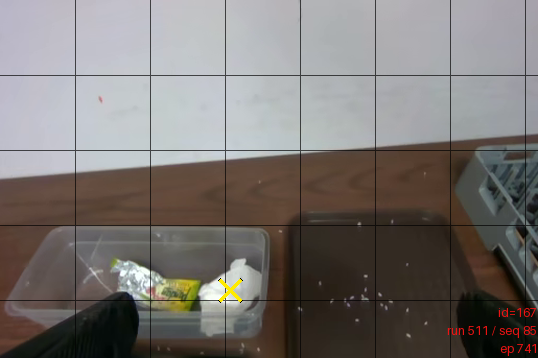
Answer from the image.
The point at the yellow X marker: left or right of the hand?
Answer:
Left.
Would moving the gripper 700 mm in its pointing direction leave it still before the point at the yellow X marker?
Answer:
No.
